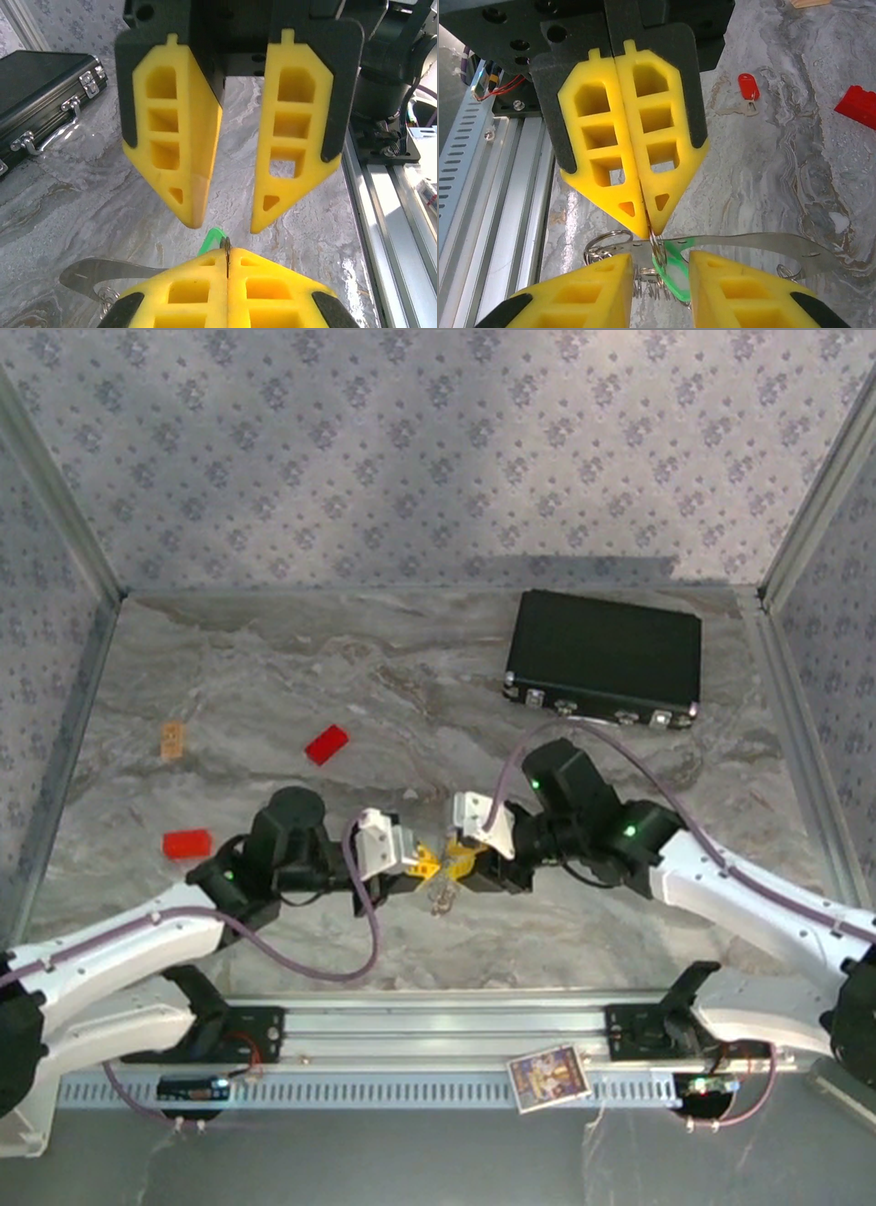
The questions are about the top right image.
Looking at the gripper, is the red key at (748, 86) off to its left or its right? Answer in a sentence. The lateral correction needed for the red key at (748, 86) is to the right.
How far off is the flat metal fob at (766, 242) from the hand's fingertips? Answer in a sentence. The distance separating the flat metal fob at (766, 242) from the fingertips is 19.5 cm.
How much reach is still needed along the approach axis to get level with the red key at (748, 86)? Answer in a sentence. Looking down the gripper's axis, the fingertips are behind the red key at (748, 86) by 29.2 cm.
